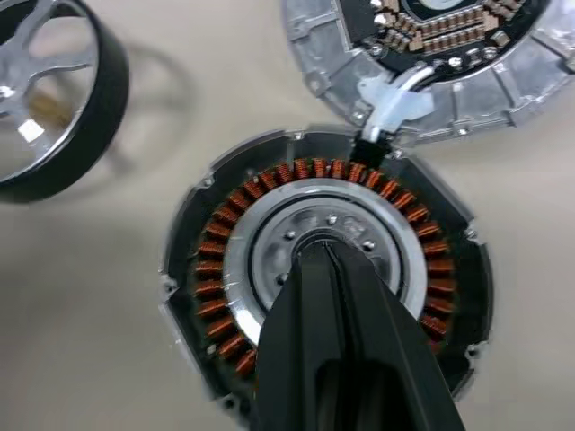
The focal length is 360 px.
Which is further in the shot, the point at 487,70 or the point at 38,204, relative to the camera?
the point at 38,204

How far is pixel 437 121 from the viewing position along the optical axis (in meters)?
0.108

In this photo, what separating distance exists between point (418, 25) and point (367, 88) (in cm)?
2.2

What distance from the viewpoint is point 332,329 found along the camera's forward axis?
61 millimetres

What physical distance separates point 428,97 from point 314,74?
0.115 feet

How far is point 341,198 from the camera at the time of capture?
0.362ft

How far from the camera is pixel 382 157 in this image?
0.380 feet

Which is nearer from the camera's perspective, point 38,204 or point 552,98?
point 552,98

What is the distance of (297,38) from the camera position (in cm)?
10.6

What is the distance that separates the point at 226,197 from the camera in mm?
112

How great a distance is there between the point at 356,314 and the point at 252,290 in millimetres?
42

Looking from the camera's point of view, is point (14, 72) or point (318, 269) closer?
point (318, 269)

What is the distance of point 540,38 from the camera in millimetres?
92

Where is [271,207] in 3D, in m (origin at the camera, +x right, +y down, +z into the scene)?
(-0.003, -0.003, 0.108)

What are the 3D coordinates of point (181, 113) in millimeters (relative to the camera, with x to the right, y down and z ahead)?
(-45, -45, 155)

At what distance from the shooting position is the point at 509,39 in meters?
0.096

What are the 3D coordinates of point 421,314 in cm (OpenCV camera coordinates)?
(3.9, 2.8, 9.8)

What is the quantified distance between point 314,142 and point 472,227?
5.5 cm

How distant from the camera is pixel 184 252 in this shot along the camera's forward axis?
101mm

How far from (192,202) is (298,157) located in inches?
1.51
